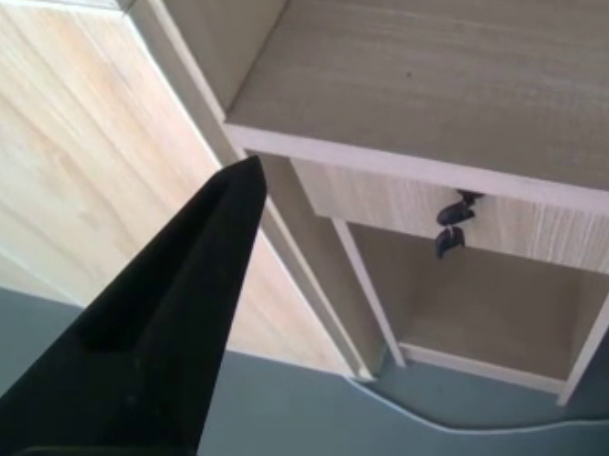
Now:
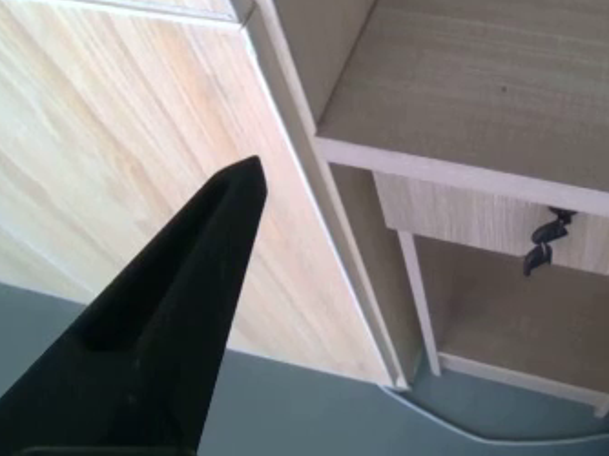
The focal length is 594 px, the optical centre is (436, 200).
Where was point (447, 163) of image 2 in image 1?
[349, 146]
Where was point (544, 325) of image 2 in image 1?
[504, 315]
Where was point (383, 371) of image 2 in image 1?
[342, 361]
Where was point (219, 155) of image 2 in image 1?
[136, 144]
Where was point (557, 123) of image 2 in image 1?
[458, 106]
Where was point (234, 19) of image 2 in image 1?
[115, 6]
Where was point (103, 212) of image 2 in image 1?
[44, 204]
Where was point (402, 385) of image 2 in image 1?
[365, 376]
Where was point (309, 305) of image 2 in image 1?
[257, 295]
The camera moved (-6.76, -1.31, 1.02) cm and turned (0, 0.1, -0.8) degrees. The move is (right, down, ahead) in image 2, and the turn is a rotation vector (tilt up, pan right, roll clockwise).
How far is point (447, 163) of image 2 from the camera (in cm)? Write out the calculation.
Same point in image 1: (349, 146)
Lens distortion: small
Corrected for the turn = (349, 146) rotated by (0, -0.1, 0.8) degrees = (349, 145)
Parallax in x = 349 - 447 = -98 px
Pixels from centre = 349 - 436 = -87 px
Depth = (focal length * move right - pixels from centre * move ahead) / parallax = (594 * (-6.76) - (-87) * 1.02) / (-98) = (-4015.44 - (-88.74)) / (-98) = -3926.7 / (-98) = 40.1 cm
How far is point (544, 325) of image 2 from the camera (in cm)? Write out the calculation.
Same point in image 1: (504, 315)
Lens distortion: small
Corrected for the turn = (504, 315) rotated by (0, -0.1, 0.8) degrees = (501, 316)
Parallax in x = 501 - 544 = -43 px
Pixels from centre = 501 - 436 = 65 px
Depth = (focal length * move right - pixels from centre * move ahead) / parallax = (594 * (-6.76) - 65 * 1.02) / (-43) = (-4015.44 - 66.3) / (-43) = -4081.74 / (-43) = 94.9 cm
